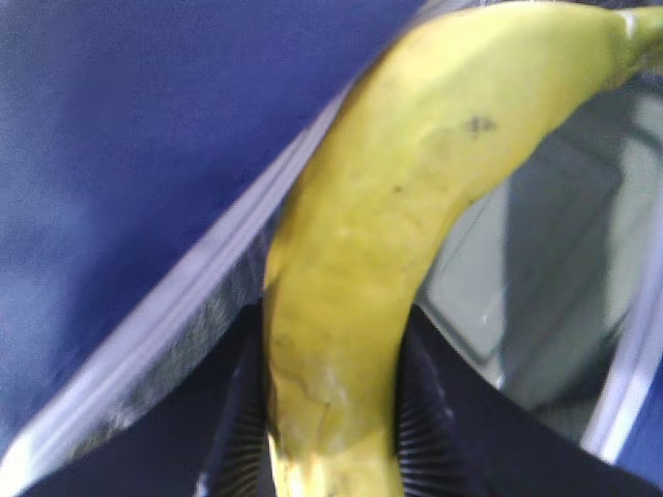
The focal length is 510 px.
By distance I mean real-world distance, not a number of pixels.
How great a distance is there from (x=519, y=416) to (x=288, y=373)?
40mm

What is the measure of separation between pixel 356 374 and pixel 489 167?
0.045m

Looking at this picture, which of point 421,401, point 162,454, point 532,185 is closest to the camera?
point 162,454

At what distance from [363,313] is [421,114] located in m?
0.037

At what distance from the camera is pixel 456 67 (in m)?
0.089

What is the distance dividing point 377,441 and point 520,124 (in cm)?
6.4

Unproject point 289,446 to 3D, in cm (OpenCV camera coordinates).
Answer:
(-0.8, 4.0, 9.5)

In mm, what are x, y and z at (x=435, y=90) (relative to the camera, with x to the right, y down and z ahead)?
(18, -24, 89)

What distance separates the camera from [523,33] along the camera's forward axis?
0.091 metres

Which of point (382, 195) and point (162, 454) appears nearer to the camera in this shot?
point (162, 454)

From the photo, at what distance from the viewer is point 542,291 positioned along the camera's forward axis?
0.210 metres

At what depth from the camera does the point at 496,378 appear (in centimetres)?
21.8

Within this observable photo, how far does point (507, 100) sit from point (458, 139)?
0.45 inches

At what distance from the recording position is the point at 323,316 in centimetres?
9.2

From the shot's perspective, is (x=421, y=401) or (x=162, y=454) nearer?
(x=162, y=454)

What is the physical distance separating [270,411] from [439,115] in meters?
0.063

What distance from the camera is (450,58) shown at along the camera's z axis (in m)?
0.089

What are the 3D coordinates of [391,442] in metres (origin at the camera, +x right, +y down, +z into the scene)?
(0.011, 0.041, 0.099)

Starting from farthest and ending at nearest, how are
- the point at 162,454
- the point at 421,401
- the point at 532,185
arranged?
the point at 532,185 → the point at 421,401 → the point at 162,454

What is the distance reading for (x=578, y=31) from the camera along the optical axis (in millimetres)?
96

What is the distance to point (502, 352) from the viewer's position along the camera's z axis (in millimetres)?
215

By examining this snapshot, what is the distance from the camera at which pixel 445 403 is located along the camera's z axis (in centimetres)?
7.7

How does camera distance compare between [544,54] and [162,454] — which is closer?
[162,454]
